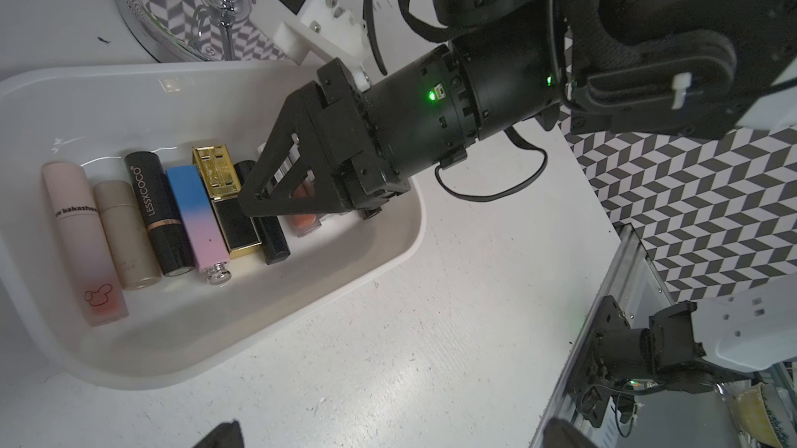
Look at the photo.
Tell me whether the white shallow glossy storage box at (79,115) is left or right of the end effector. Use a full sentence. Relative to my fingers, the white shallow glossy storage box at (79,115) is on my left.
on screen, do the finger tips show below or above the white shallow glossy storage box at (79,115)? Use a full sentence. In the photo, the finger tips are below the white shallow glossy storage box at (79,115).
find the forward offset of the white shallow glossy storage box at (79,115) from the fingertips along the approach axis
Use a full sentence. Along the tool axis, the white shallow glossy storage box at (79,115) sits beyond the tool tip by 5.4 in.
